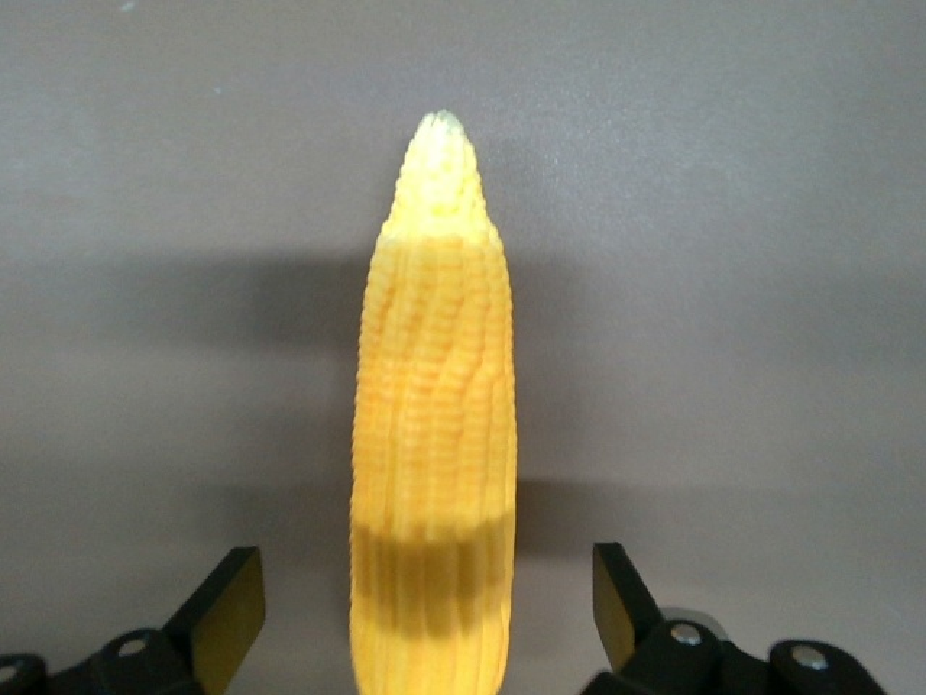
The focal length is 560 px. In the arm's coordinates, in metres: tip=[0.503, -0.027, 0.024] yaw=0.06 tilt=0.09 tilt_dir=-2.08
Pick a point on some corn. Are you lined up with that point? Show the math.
Corn: at (436, 440)
Going straight down, the gripper lands at: (429, 553)
Gap right in the image ≈ 0.004 m
Gap up in the image ≈ 0.040 m
Image right, in the arm's axes = (cos(yaw), sin(yaw)) = (cos(0.06), sin(0.06)) = (0.998, 0.060)
Image up, in the arm's axes = (-sin(yaw), cos(yaw)) = (-0.060, 0.998)
Move = gap right * image right + gap up * image up = 0.004 * (0.998, 0.060) + 0.040 * (-0.060, 0.998) = (0.002, 0.040) m
New position = tip + move = (0.503, -0.027) + (0.002, 0.040) = (0.505, 0.013) m
Length of the move = sqrt(0.002^2 + 0.040^2) = 0.040 m
Lined up (within 0.02 m)? 0.040 >= 0.02, so no
